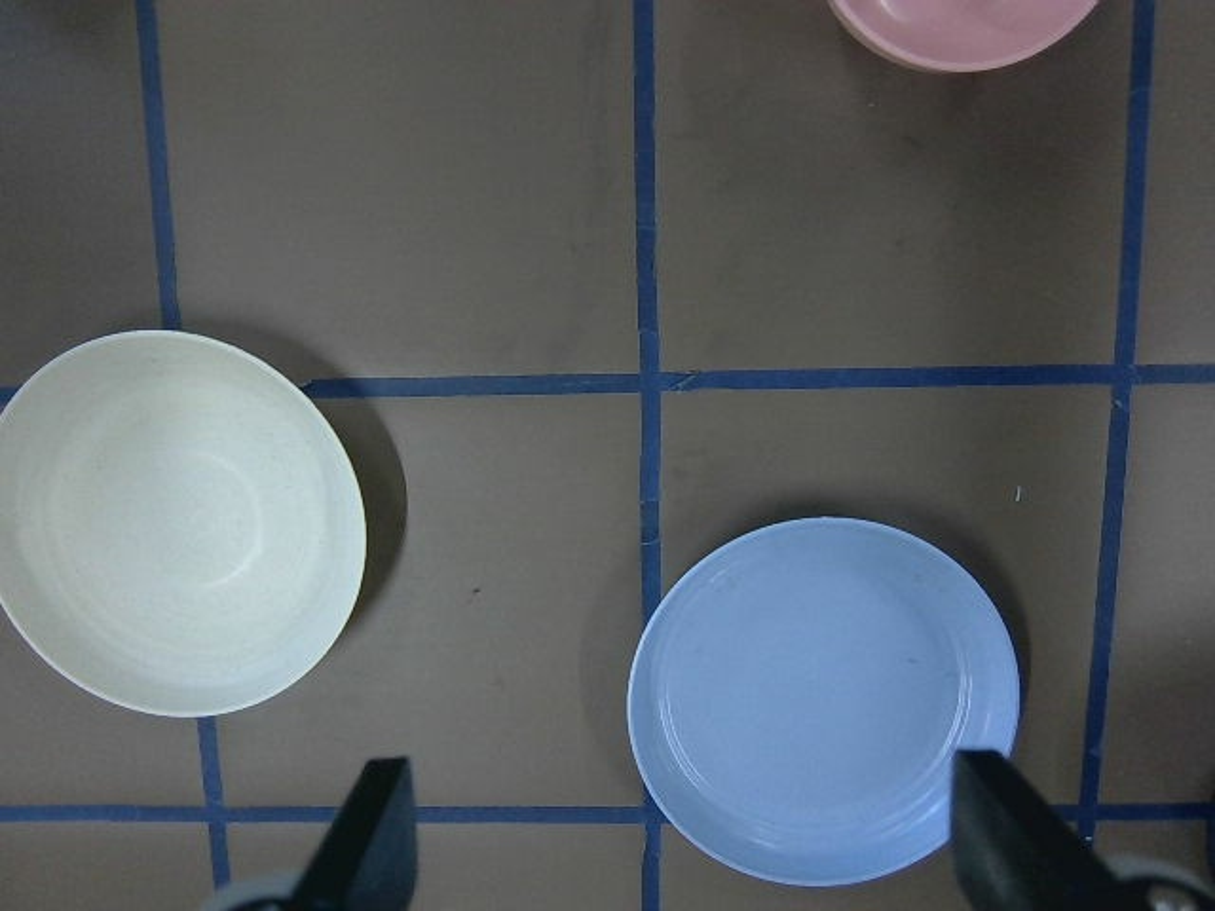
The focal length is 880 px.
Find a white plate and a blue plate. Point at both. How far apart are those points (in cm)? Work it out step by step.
White plate: pixel (173, 522), depth ≈ 46.9 cm
Blue plate: pixel (826, 697), depth ≈ 47.5 cm
Offset across the image ≈ 36.1 cm
Depth offset = 47.5 - 46.9 = 0.6 cm
Straight-line distance = √(offset across the image² + depth offset²) = √(36.1² + 0.6²) = 36.1 cm
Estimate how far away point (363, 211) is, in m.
0.447
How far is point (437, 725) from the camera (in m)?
0.487
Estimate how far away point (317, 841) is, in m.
0.501
